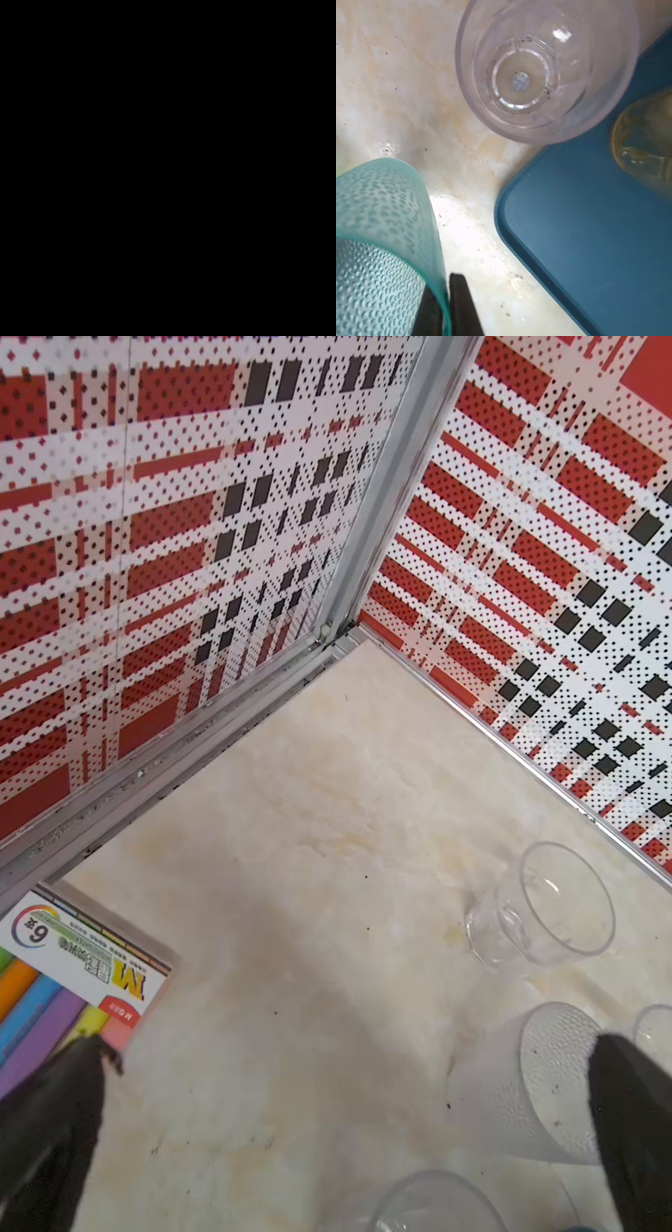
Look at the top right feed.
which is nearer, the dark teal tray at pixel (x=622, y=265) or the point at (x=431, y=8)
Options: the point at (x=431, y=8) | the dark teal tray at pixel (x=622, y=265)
the point at (x=431, y=8)
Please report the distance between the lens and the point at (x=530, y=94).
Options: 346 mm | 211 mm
211 mm
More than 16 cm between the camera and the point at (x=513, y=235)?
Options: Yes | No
Yes
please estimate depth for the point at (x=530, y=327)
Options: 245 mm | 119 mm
245 mm
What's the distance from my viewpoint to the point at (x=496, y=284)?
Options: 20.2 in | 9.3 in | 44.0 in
9.3 in
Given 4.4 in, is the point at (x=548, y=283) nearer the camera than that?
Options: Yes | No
No
